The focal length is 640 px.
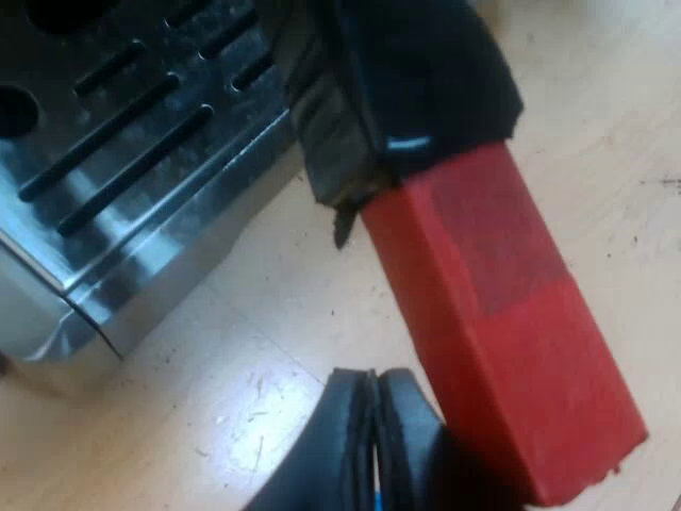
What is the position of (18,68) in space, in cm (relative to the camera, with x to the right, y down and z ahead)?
(-10.4, -6.4, 20.5)

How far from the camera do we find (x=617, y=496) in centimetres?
31.2

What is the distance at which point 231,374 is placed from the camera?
0.857 feet

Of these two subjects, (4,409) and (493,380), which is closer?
(493,380)

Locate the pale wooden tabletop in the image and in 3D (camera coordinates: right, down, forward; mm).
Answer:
(245,394), at (-42, 50, 261)

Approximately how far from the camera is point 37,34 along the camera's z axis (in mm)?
210

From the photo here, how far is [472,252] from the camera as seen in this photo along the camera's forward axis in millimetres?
78

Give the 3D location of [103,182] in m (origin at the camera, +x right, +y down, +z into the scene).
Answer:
(-0.078, -0.028, 0.206)

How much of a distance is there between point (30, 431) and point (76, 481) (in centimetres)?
2.4

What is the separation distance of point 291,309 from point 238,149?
7.8 cm

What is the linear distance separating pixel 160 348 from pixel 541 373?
0.202 meters

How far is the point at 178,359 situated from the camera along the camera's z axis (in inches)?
10.06

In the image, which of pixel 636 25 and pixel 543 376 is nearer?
pixel 543 376

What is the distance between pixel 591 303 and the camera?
0.333 meters

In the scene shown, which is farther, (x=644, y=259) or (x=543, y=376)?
(x=644, y=259)

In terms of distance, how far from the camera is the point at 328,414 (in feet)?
0.320

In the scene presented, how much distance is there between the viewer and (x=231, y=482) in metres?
0.252

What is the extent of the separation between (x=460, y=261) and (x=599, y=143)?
0.318 metres
